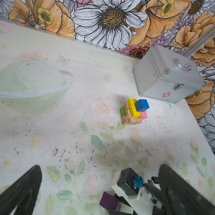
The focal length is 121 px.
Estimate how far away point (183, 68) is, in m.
0.50
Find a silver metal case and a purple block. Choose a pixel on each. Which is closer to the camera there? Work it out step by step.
Silver metal case: at (167, 78), depth ≈ 47.5 cm
Purple block: at (109, 201), depth ≈ 30.0 cm
Compare the depths: 30.0 < 47.5
Closer to the camera: purple block
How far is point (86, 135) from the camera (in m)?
0.38
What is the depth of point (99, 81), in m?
0.51
